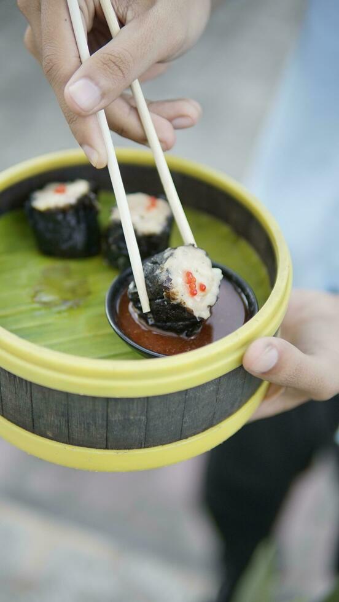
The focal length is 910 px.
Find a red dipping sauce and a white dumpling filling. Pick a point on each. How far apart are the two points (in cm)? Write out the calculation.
Red dipping sauce: at (180, 344), depth ≈ 40.3 cm
White dumpling filling: at (193, 279), depth ≈ 40.0 cm
Offset across the image ≈ 2.9 cm
Depth offset = 40.3 − 40.0 = 0.3 cm
Total distance = √(offset across the image² + depth offset²) = √(2.9² + 0.3²) = 2.9 cm
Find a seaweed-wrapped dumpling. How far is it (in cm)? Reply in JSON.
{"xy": [178, 290], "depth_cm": 39.4}
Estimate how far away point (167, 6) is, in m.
0.41
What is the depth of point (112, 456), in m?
0.38
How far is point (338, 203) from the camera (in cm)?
54.6
